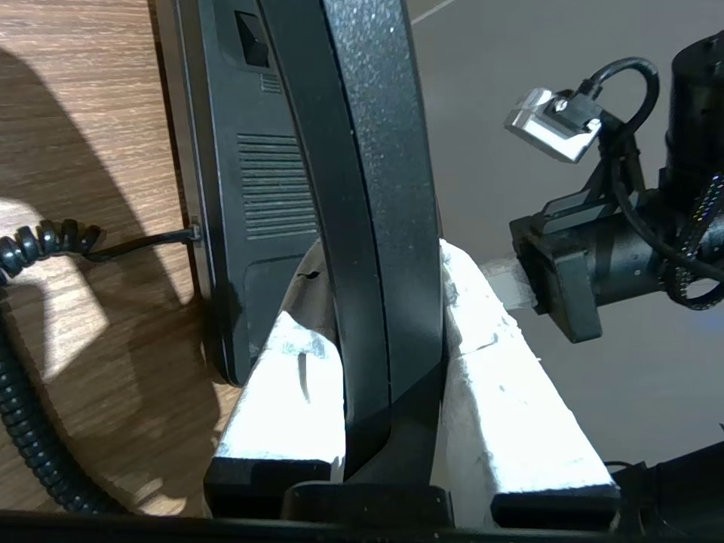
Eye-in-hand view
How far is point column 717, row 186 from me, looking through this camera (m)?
0.258 meters
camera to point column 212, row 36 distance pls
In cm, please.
24.2 centimeters
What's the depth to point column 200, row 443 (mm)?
272 millimeters
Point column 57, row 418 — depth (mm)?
227 millimeters
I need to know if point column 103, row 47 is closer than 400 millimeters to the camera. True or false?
true
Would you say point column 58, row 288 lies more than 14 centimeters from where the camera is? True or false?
true
